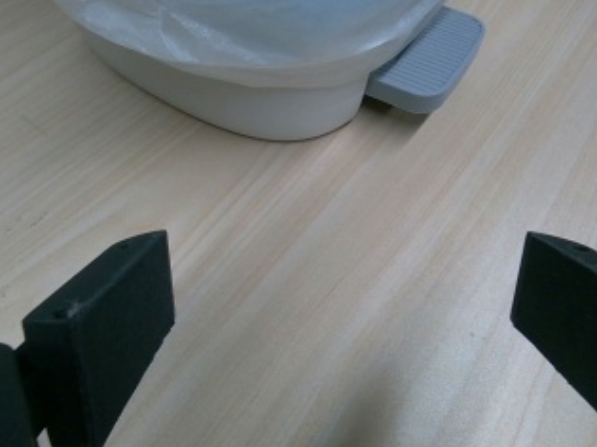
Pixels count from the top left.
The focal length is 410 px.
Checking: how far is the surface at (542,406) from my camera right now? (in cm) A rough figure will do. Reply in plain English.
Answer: From the lens, the surface at (542,406) is about 14 centimeters away.
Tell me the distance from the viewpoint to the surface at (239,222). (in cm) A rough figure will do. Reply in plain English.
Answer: The surface at (239,222) has a depth from the camera of 18 centimeters.
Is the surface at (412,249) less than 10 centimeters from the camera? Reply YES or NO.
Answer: NO
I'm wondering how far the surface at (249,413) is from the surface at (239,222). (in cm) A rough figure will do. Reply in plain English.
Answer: The vector from the surface at (239,222) to the surface at (249,413) has a length of 8 centimeters.
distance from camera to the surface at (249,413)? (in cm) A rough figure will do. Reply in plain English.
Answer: Seen from the camera, the surface at (249,413) lies at a depth of 14 centimeters.
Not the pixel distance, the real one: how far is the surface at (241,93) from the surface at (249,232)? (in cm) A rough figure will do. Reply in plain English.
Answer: The distance from the surface at (241,93) to the surface at (249,232) is 6 centimeters.
